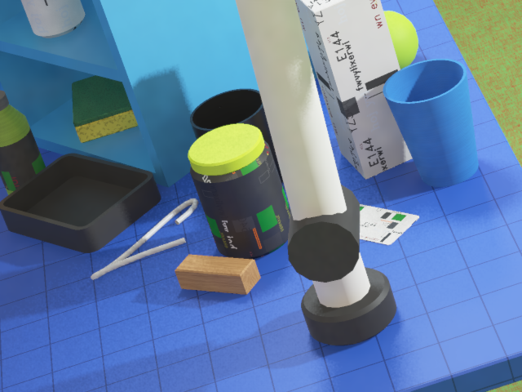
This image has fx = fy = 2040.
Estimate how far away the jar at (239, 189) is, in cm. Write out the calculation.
Real size ≈ 14.2 cm
Endpoints: (219, 127), (261, 256)
Apparent size = √((261 - 219)² + (256 - 127)²) = 136 px
Distance from the camera = focal length · real size / apparent size = 2040 · 14.2 / 136 = 213.0 cm
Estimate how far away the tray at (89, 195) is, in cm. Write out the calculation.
Real size ≈ 13.5 cm
Endpoints: (33, 238), (128, 166)
Apparent size = √((128 - 33)² + (238 - 166)²) = 119 px
Distance from the camera = focal length · real size / apparent size = 2040 · 13.5 / 119 = 231.4 cm
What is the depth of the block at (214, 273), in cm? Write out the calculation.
Real size ≈ 9.1 cm
Endpoints: (174, 270), (260, 277)
Apparent size = √((260 - 174)² + (277 - 270)²) = 86 px
Distance from the camera = focal length · real size / apparent size = 2040 · 9.1 / 86 = 215.9 cm
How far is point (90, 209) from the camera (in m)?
2.33
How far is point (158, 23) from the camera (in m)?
2.27
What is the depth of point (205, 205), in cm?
212.7
